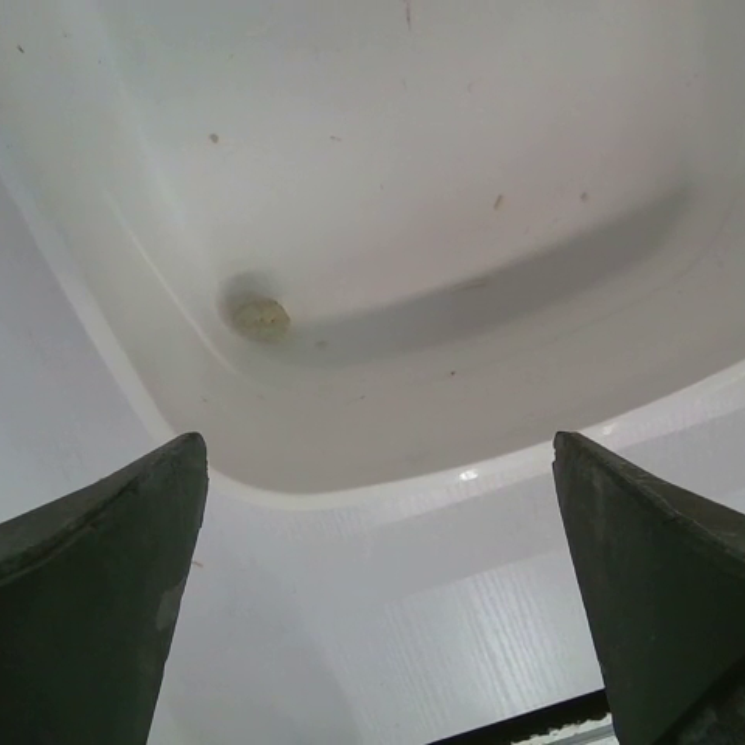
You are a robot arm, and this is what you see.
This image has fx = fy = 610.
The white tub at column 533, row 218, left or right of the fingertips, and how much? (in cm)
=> right by 6.8
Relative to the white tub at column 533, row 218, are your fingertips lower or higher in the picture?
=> lower
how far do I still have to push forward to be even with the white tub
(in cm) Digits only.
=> 14.6
